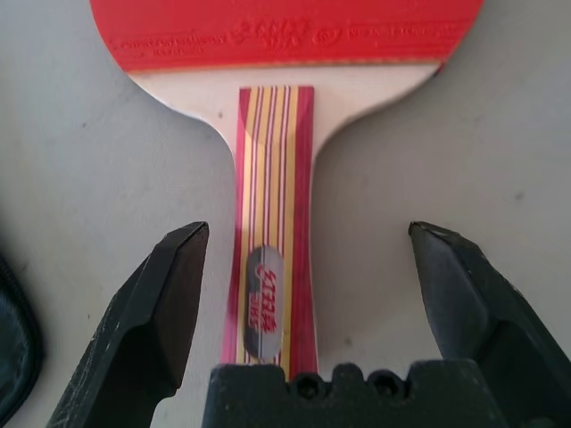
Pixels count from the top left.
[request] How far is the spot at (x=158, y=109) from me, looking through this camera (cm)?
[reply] 14.9 centimeters
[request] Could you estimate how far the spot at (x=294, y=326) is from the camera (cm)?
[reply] 10.7 centimeters
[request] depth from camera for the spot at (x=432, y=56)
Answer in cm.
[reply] 11.8 centimeters
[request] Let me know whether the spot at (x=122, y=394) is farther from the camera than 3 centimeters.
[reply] yes
